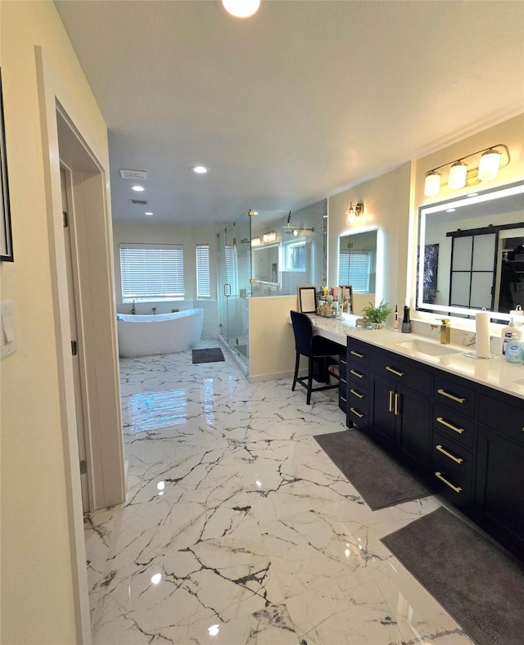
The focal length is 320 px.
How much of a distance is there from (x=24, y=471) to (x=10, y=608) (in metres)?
0.27

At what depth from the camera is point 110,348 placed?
73.5 inches

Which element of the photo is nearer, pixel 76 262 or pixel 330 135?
pixel 76 262

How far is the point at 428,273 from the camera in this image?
2.69 metres

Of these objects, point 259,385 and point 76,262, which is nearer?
point 76,262

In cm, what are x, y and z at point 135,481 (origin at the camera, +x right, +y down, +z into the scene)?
(-89, 112, 222)

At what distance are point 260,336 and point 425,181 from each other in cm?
249

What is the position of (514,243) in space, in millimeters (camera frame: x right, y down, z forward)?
(1648, -516, 2059)

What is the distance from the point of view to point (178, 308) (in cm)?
654

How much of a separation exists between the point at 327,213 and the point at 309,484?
3286 millimetres

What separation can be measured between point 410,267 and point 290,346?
1936 millimetres

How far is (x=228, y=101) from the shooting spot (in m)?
1.80

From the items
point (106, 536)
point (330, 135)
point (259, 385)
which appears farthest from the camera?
point (259, 385)

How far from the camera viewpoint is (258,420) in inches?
122

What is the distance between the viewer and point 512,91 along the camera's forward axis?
5.69 ft

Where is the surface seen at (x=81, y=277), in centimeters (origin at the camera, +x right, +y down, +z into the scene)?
(-102, -25, 178)

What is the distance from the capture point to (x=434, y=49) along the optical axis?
4.64 ft

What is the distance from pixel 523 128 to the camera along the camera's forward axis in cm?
193

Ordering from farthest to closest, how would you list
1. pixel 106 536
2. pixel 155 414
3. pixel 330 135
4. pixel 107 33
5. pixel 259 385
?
pixel 259 385 > pixel 155 414 > pixel 330 135 > pixel 106 536 > pixel 107 33

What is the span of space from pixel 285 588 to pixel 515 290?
219cm

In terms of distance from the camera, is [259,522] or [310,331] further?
[310,331]

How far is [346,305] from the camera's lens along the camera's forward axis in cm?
386

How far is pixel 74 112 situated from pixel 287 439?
2.56m
